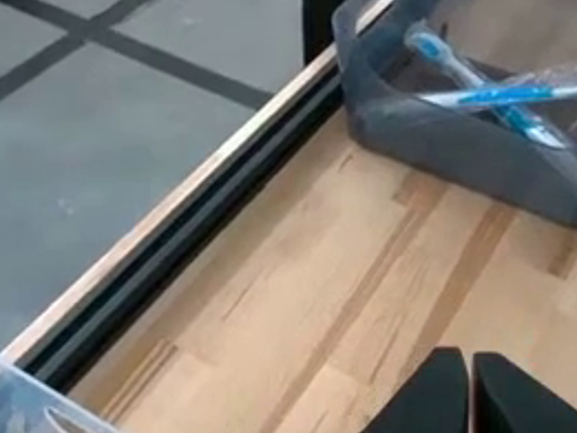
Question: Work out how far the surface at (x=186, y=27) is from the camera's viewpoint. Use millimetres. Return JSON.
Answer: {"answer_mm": 2206}

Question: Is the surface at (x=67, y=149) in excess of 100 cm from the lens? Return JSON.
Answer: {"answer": true}

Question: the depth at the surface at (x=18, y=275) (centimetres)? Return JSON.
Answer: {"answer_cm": 157.0}

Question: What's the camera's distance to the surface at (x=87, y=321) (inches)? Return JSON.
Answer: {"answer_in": 14.5}

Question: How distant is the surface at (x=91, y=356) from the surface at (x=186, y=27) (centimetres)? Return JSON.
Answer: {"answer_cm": 195.3}

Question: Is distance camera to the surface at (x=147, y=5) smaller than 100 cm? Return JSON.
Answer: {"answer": false}

